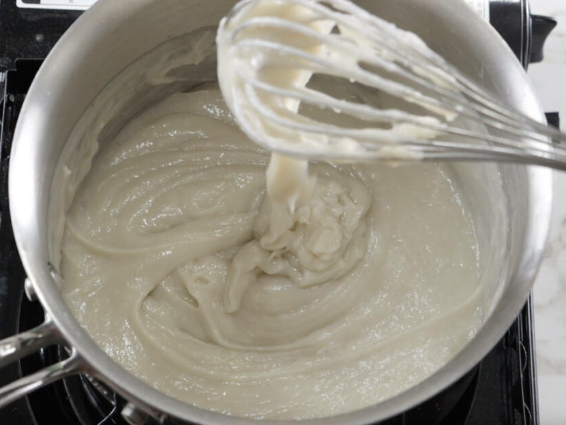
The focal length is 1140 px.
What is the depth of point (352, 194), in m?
0.587
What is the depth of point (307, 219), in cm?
57.1
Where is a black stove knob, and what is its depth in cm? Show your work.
Pixel: (539, 35)
Opposite edges: (533, 62), (544, 16)
Apparent span = √((544 - 533)² + (62 - 16)²) = 47 px
Real span ≈ 2.5 cm
Distance = focal length × real span / apparent span = 1140 × 2.5 / 47 = 60.6 cm
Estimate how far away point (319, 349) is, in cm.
55.3
